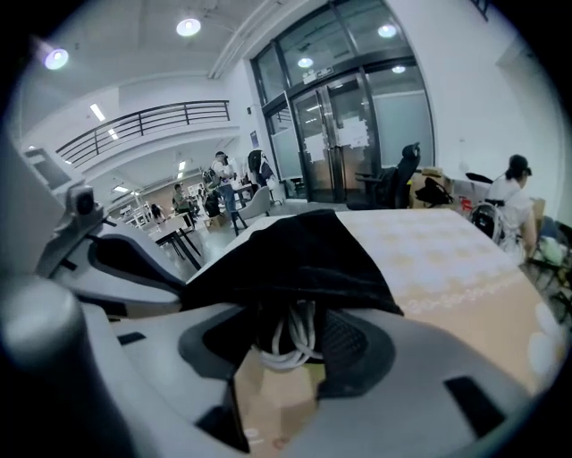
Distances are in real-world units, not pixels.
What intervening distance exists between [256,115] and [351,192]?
118.42 inches

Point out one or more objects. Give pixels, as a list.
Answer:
- coiled white cord (290, 344)

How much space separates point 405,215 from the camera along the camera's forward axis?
12.36 inches

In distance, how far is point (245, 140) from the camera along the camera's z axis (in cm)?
342.3

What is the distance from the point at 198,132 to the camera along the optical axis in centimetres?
275.8

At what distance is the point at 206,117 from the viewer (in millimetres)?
2840

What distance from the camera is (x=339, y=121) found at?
6.470 ft

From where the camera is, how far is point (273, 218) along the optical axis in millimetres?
505

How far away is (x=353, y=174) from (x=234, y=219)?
2.257 meters

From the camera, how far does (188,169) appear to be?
4.382 metres

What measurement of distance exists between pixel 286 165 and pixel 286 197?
0.925 m

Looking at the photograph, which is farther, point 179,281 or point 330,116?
point 330,116

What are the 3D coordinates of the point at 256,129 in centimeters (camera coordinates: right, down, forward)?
(-78.7, -266.1, 295.4)

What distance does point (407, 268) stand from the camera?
17.1cm

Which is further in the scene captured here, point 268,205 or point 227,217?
point 227,217

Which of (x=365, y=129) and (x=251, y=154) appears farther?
(x=251, y=154)

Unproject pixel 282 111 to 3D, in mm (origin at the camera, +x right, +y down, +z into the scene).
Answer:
(-111, -2905, 2610)

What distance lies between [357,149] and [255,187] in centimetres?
268.9
